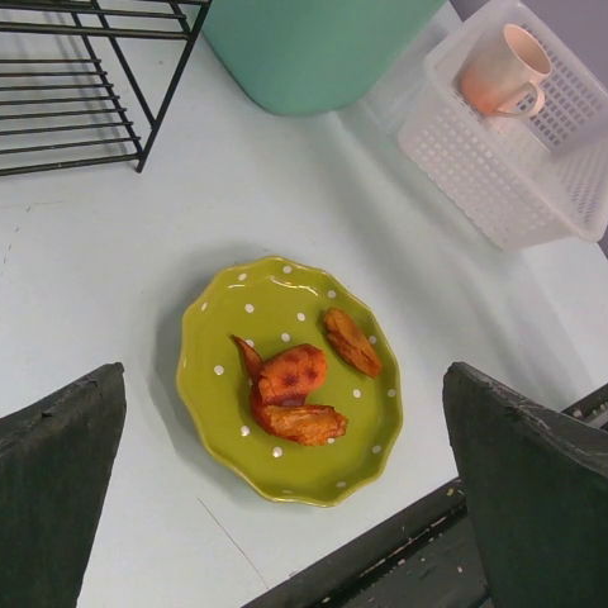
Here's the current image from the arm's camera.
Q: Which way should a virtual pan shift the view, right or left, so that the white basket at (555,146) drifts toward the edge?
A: left
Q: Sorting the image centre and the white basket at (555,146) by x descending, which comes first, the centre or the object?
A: the object
